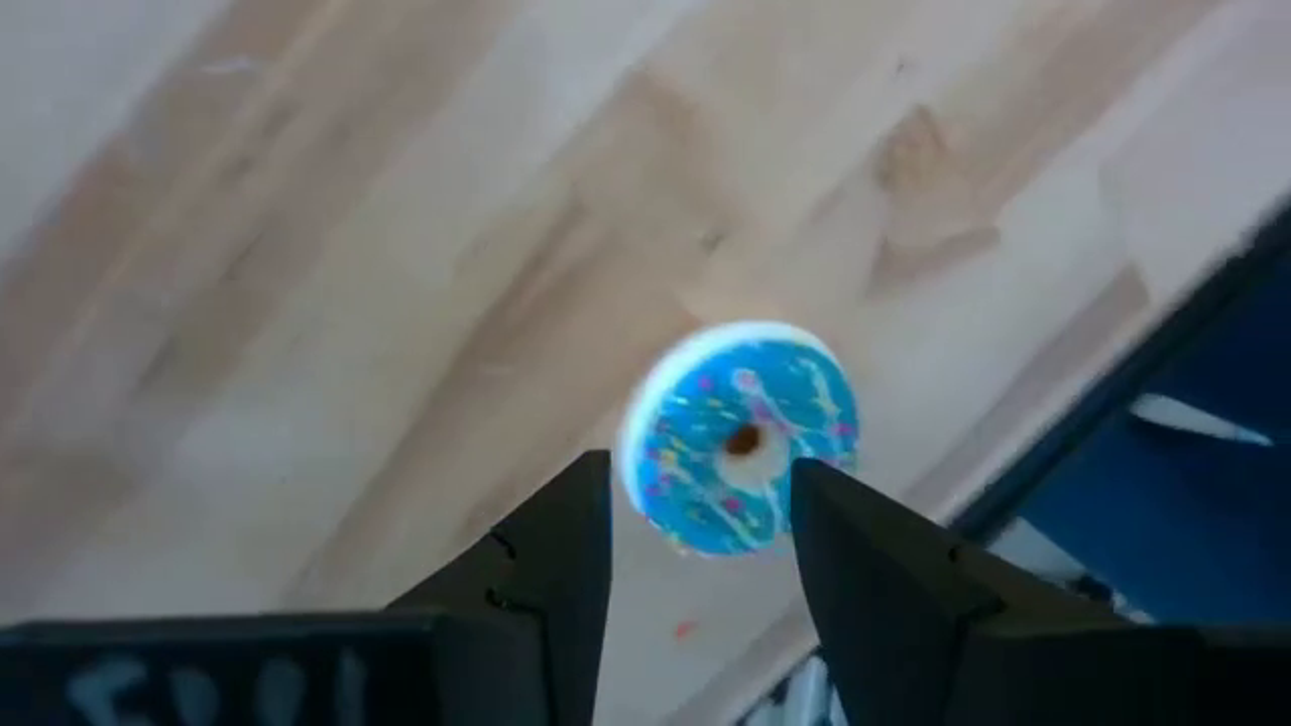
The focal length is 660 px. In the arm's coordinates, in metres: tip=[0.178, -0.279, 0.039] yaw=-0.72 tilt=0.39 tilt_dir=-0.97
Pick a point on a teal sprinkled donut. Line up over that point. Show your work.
Teal sprinkled donut: pixel (737, 464)
Going straight down, the gripper lands at: (674, 436)
Error right in the image: about 0.012 m
Error up in the image: about -0.008 m
Image right, in the arm's axes = (cos(yaw), sin(yaw)) = (cos(-0.72), sin(-0.72)) = (0.752, -0.659)
Image up, in the arm's axes = (-sin(yaw), cos(yaw)) = (0.659, 0.752)
Move = error right * image right + error up * image up = 0.012 * (0.752, -0.659) + (-0.008) * (0.659, 0.752) = (0.004, -0.014) m
Goal = tip + move = (0.178, -0.279) + (0.004, -0.014) = (0.182, -0.293) m
Distance to move = sqrt(0.004^2 + (-0.014)^2) = 0.015 m
Lined up to begin with (within 0.02 m)? 0.015 < 0.02, so yes
